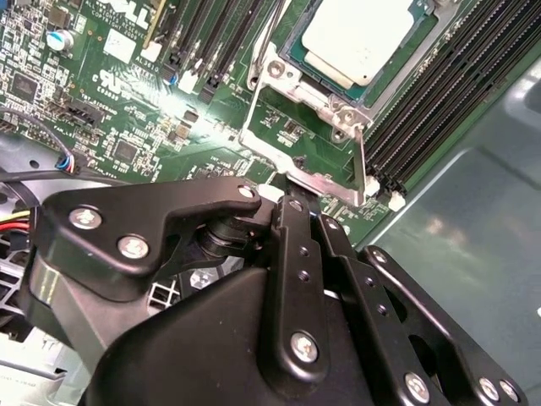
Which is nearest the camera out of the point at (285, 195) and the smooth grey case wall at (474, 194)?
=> The point at (285, 195)
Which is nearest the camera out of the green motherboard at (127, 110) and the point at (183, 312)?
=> The point at (183, 312)
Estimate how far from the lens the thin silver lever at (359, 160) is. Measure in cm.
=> 19.1 centimetres
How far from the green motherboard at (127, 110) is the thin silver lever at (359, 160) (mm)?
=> 132 millimetres
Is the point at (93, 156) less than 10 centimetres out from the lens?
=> No
